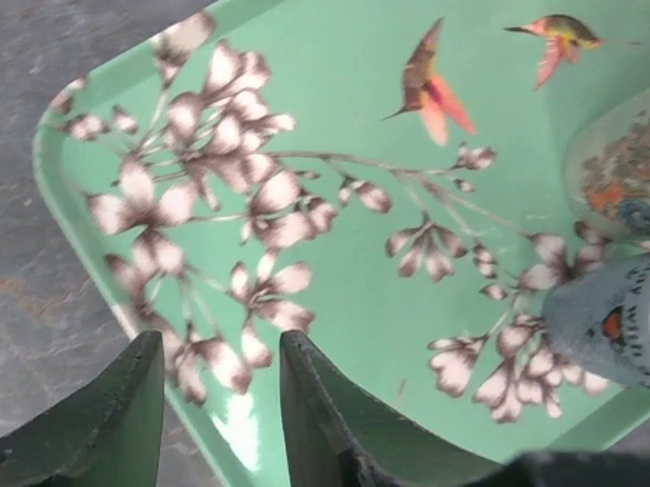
When you look at this picture and think about how far things are from the camera, which would you say is nearer, pixel (643, 302) or pixel (326, 273)? Answer: pixel (643, 302)
Relative to the camera, is pixel (190, 247) nearer than pixel (525, 196)? Answer: yes
Work out how far pixel (319, 44) is from the camera's viewpoint. Use centimetres. Number only. Answer: 34.7
For this image, is pixel (383, 157) less than 50 cm away from the camera? Answer: yes
